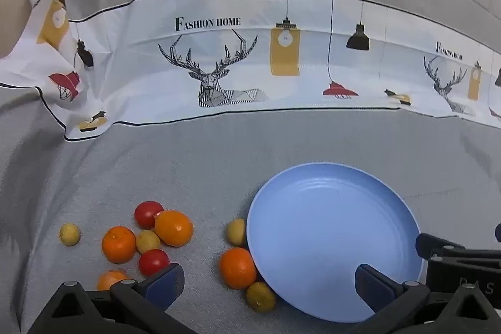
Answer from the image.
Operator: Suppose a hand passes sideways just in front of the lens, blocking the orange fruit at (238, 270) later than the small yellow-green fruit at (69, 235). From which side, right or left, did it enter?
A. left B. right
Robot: A
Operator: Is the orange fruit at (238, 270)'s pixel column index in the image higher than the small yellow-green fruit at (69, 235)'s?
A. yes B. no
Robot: A
